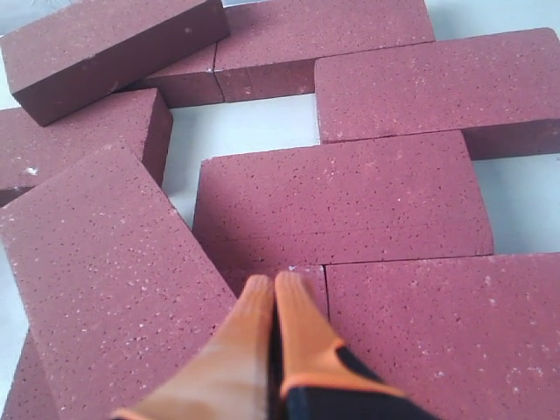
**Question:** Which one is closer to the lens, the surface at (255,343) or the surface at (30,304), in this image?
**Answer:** The surface at (255,343)

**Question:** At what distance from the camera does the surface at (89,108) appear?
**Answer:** 18.7 in

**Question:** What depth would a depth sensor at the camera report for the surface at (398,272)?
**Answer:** 12.4 in

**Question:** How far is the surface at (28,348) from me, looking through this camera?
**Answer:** 13.2 in

